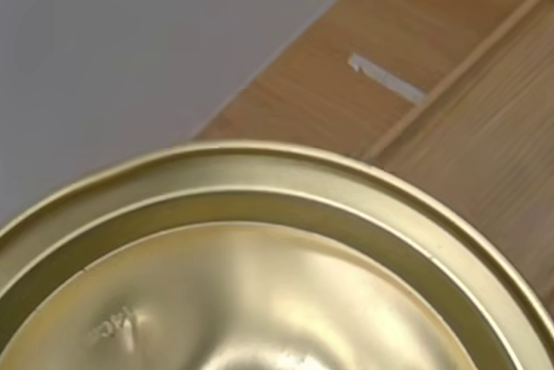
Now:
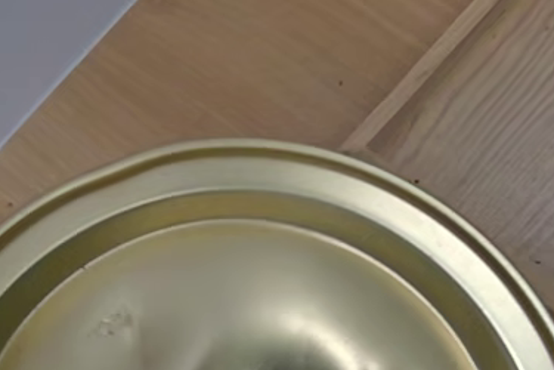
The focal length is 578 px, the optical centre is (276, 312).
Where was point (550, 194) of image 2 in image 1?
hidden
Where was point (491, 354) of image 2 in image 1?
moved
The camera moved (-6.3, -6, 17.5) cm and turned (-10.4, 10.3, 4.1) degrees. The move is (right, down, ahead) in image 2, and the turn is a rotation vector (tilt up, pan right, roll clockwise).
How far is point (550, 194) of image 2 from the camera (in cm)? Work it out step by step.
Match in image 1: hidden, so can't triangulate
Depth by eye ~ 23.3 cm
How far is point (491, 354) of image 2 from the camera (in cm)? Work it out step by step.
Match in image 1: it moved, so can't triangulate
Depth by eye ~ 13.6 cm
